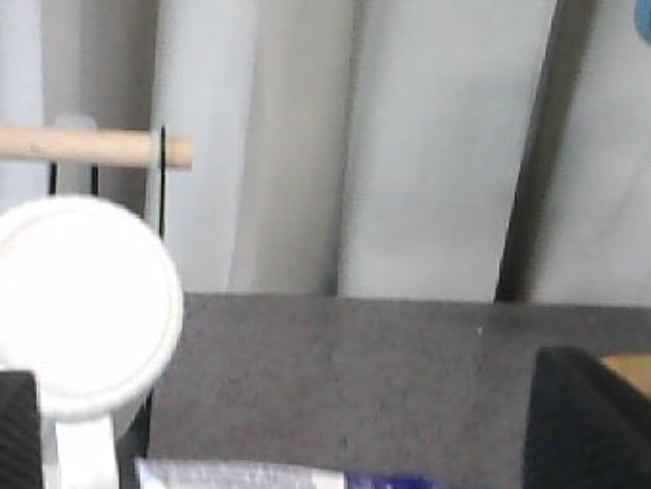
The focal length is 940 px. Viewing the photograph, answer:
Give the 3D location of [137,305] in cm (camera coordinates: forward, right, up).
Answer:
(31.4, -6.3, -2.0)

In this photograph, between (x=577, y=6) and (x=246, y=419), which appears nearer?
(x=246, y=419)

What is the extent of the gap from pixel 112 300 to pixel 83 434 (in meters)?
0.043

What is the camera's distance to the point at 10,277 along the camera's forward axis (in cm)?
30.6

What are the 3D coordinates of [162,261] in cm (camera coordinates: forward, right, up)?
(32.1, -5.6, -0.6)

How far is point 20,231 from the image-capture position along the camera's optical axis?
1.020 feet

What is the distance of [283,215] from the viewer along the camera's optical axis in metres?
0.597

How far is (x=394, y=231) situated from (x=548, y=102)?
12.9 cm

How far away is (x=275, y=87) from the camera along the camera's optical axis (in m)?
0.552

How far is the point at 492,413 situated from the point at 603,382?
0.444 metres

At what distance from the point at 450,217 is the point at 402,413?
0.491 ft

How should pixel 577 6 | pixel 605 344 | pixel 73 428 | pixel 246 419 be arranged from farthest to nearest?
pixel 605 344
pixel 577 6
pixel 246 419
pixel 73 428

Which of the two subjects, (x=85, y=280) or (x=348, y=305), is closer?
(x=85, y=280)

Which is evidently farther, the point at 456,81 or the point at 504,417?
the point at 456,81

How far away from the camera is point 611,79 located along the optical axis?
22.78 inches

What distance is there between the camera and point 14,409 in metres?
0.102

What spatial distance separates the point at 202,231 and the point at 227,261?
25 millimetres

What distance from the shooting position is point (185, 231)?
602mm

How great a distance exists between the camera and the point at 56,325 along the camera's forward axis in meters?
0.306

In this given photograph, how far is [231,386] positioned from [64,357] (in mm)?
241

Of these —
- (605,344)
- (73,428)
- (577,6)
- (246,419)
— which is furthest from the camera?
(605,344)

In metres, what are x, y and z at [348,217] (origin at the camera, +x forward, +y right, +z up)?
(0.627, 0.015, 0.018)

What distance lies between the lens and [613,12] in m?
0.559
